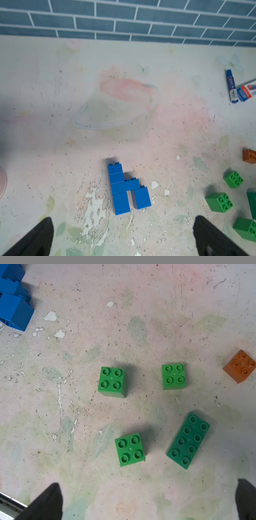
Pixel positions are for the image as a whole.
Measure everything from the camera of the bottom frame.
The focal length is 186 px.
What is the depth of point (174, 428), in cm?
26.7
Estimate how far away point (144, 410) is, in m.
0.273
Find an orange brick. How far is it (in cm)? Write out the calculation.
Position in the image: (240, 365)
Edges: (232, 358), (249, 375)
Apparent size = sqrt((249 - 232)**2 + (375 - 358)**2) = 24 px
Actual size ~ 3.2 cm
Distance = focal length * actual size / apparent size = 186 * 3.2 / 24 = 24.8 cm
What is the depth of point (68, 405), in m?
0.278
